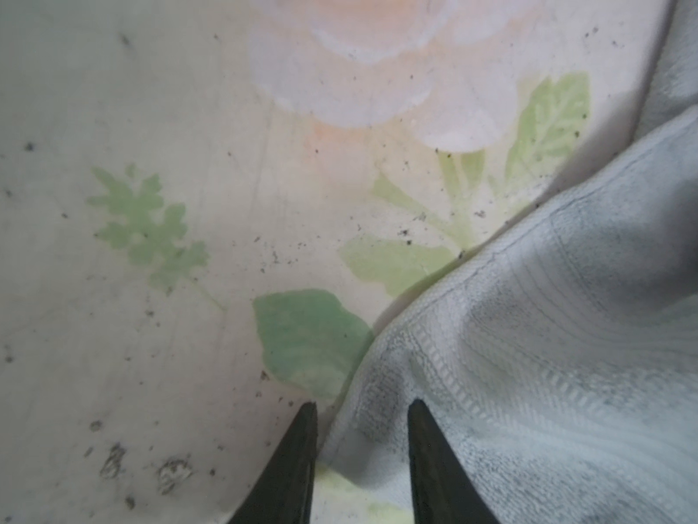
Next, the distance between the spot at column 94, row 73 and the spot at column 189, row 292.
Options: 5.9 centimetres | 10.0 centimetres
5.9 centimetres

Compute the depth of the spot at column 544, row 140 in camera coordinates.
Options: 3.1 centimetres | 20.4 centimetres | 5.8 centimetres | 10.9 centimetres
10.9 centimetres

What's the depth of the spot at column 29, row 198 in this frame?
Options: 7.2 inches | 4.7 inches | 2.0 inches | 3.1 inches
3.1 inches

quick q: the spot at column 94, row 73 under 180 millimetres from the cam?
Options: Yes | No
Yes

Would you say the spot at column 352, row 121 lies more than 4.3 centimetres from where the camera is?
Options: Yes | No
Yes

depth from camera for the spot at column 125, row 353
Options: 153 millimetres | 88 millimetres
88 millimetres

